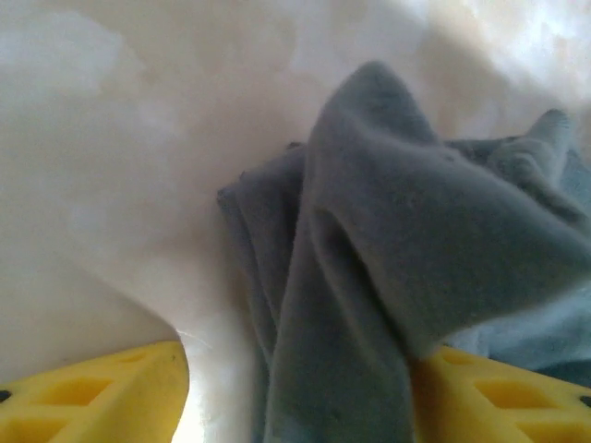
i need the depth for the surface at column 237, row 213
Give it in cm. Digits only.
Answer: 9.0
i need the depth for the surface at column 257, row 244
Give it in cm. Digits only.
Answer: 9.0
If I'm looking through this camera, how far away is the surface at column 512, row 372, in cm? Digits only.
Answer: 7.3
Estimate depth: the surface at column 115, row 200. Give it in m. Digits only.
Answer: 0.077
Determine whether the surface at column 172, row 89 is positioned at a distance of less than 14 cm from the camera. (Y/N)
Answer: Y.
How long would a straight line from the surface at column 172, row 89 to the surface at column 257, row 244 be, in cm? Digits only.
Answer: 4.0
